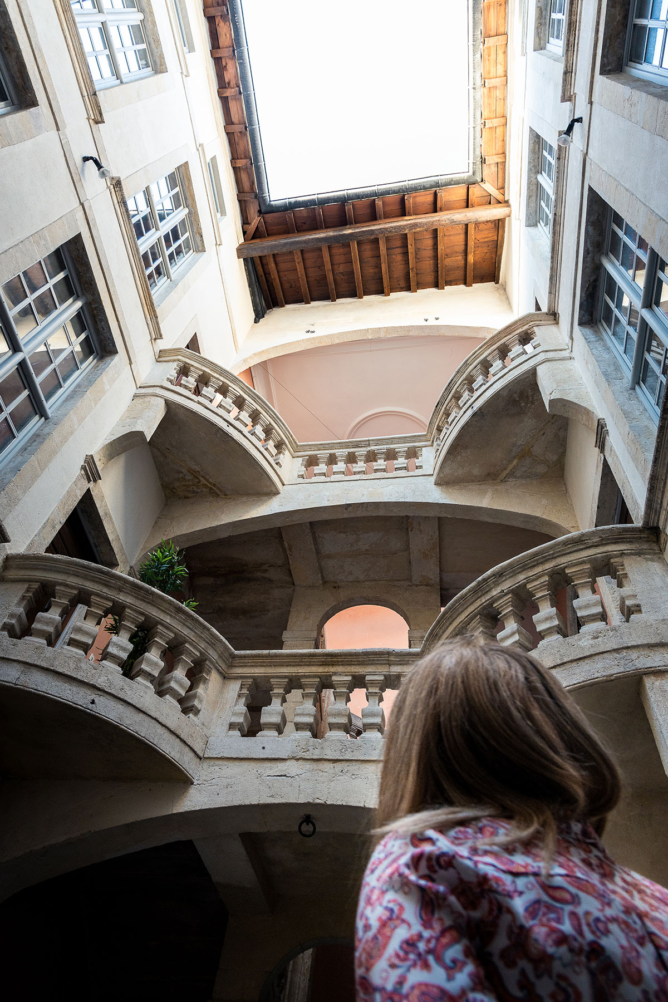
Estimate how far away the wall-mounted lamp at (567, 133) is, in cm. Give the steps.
Opposite edges: (581, 116), (559, 145)
Physical size ~ 39.8 cm
Size in pixels = sqrt((581 - 559)**2 + (145 - 116)**2) = 36 px
Focal length ~ 690 px
Distance = focal length * physical size / size in pixels = 690 * 39.8 / 36 = 762.8 cm
